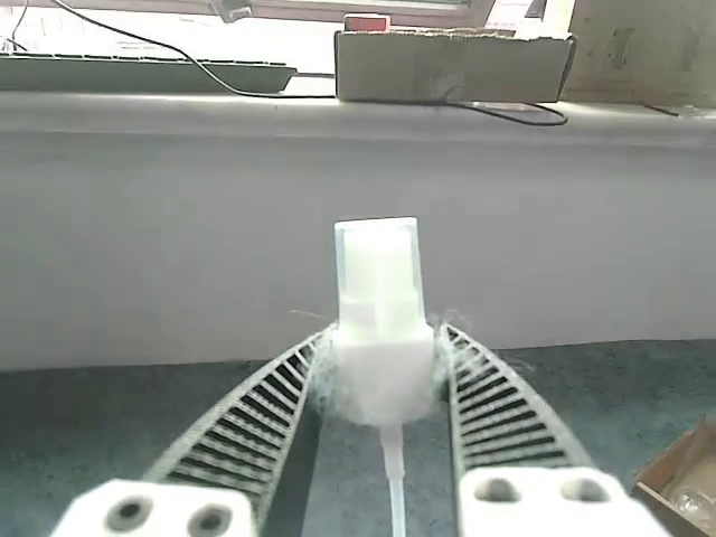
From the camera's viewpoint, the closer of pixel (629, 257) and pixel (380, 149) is pixel (380, 149).
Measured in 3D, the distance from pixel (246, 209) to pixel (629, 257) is 41 centimetres.
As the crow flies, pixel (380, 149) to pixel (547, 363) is 29 centimetres.
